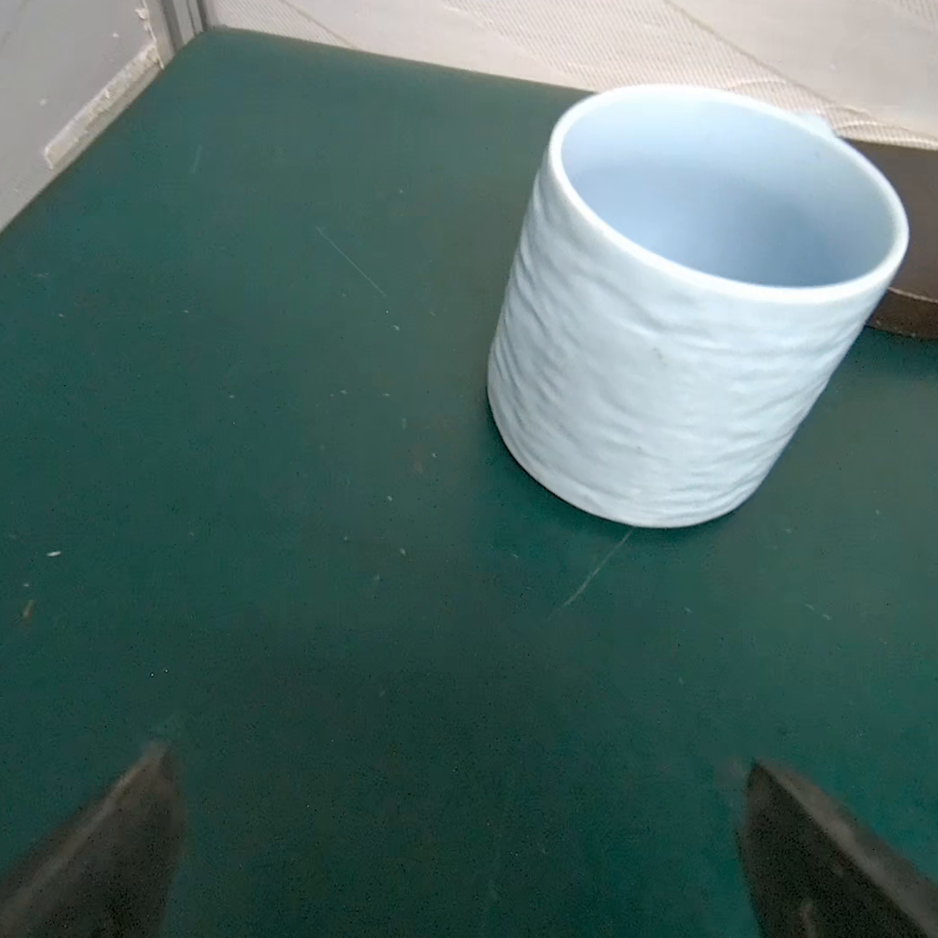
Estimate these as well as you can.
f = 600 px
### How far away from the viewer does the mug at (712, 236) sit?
~7.8 inches

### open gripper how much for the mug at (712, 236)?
~3.3 inches

